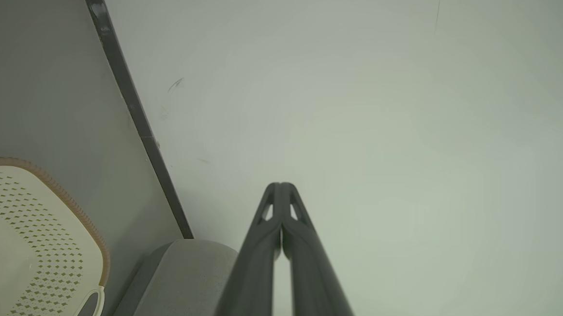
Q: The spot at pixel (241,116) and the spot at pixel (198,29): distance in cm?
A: ~26.6 centimeters
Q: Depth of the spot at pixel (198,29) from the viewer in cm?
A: ~63.4 centimeters
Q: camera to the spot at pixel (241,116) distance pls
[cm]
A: ~75.3 centimeters
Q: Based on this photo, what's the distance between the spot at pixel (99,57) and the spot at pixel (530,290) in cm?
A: ~206.2 centimeters
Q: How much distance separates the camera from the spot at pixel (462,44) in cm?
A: ~61.6 centimeters
